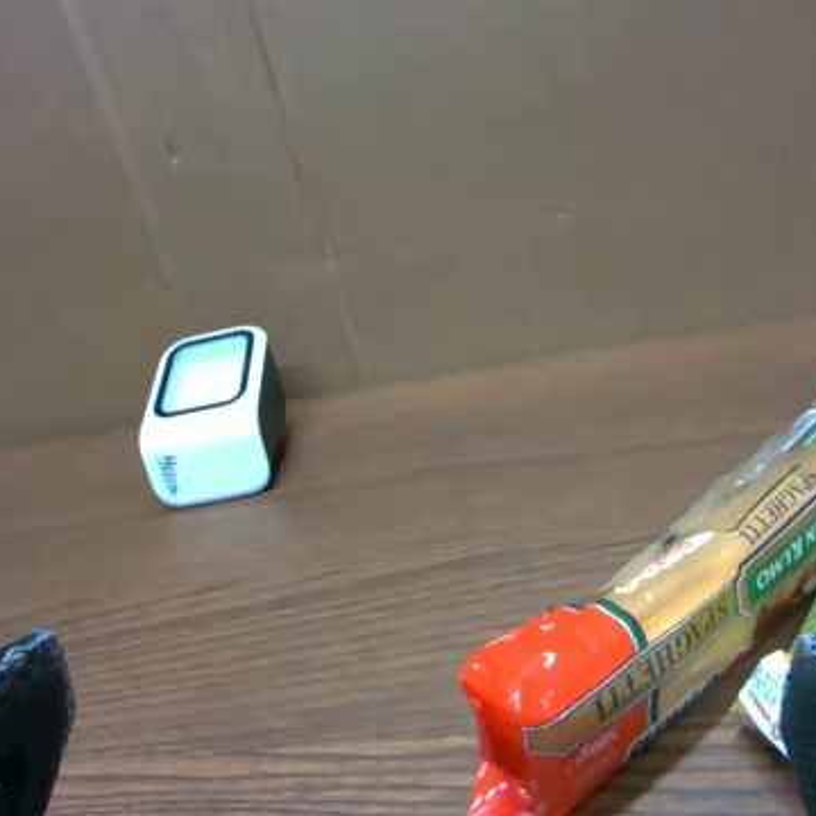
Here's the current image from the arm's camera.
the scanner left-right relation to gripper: left
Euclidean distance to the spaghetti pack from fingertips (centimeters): 21
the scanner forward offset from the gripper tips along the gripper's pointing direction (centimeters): 39
